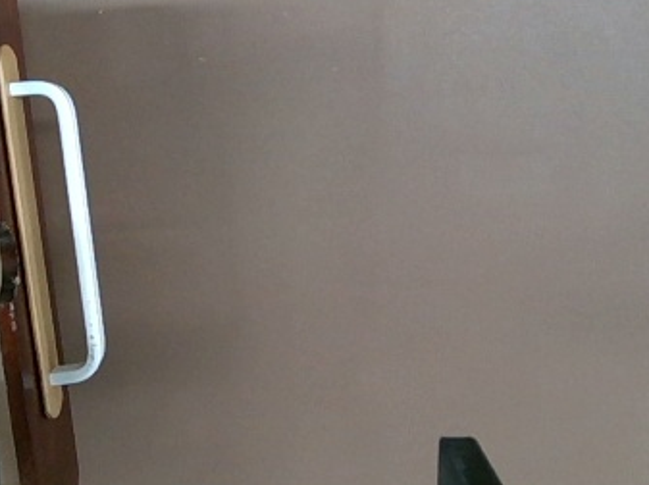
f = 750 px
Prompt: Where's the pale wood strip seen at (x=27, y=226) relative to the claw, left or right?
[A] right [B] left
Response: B

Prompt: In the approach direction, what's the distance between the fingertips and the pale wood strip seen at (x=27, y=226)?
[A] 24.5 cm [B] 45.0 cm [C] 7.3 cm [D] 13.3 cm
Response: A

